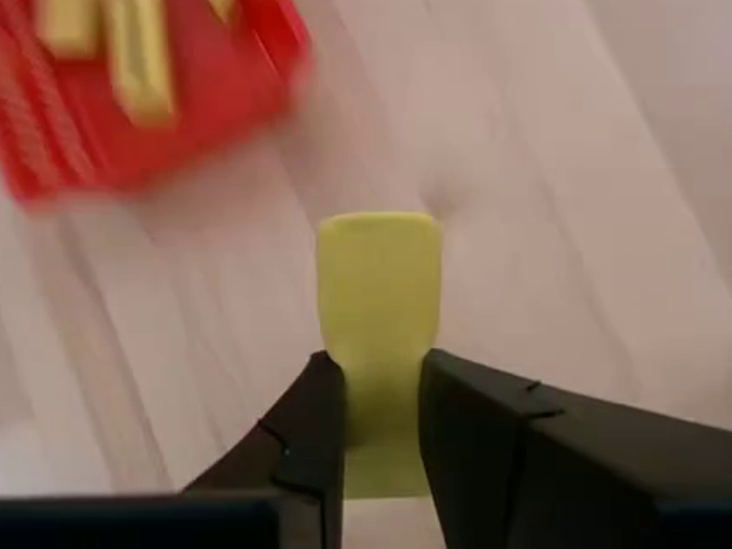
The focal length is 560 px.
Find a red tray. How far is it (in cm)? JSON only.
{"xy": [66, 141], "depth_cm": 22.8}
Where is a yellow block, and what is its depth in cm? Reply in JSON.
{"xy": [371, 352], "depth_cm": 9.4}
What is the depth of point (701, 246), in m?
0.212
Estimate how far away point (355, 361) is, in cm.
9.4
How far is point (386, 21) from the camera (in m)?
0.229
